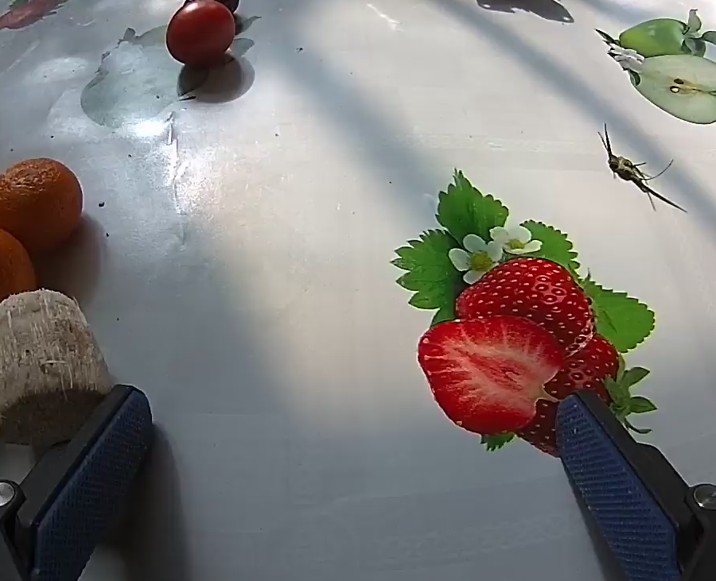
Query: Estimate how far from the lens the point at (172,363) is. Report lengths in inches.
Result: 4.7 inches
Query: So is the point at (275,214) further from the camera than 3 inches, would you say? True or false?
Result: true
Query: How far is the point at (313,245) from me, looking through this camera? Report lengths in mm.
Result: 141 millimetres
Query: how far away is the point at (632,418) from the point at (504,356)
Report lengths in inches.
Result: 1.6 inches
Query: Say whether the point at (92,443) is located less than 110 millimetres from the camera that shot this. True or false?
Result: true
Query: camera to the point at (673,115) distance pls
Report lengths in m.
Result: 0.185 metres
